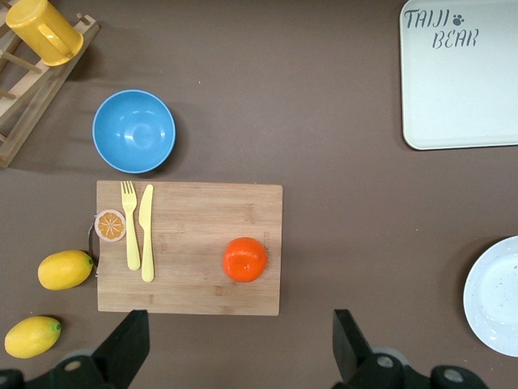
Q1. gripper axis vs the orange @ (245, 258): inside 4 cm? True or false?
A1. False.

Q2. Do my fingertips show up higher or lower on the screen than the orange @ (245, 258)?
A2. Lower.

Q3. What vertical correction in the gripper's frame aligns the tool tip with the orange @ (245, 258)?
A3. Down 6.4 cm.

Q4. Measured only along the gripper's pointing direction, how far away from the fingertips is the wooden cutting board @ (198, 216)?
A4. 39.5 cm.

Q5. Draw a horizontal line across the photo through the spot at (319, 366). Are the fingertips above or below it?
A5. Above.

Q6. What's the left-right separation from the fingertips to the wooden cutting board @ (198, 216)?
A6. Left 10.2 cm.

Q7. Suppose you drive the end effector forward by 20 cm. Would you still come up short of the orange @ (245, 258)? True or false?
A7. True.

